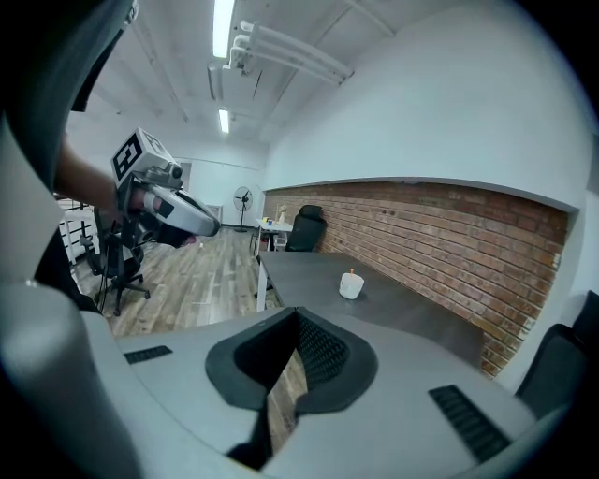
I want the one farther from the camera, the point at <393, 279> or the point at <200, 288>.
Answer:
the point at <200, 288>
Please determine whether the point at <254, 134> is closer to the camera than the point at <211, 297>. True or false?
Answer:
false
Which is the far one, the point at <429, 221> or the point at <296, 242>?
Answer:
the point at <296, 242>
The point at <296, 242> is how far from the point at <355, 167>?
Answer:
1.05 m
Tell me how far into the scene the point at <355, 167> sits, measured from the camera.
Answer:
1.02 m
Can you estimate how far the point at <429, 221> is from the point at <393, 279>?
Answer:
0.43 m
Tell me the distance between the point at <254, 134> and the point at <200, 288>.
Answer:
4.07 m
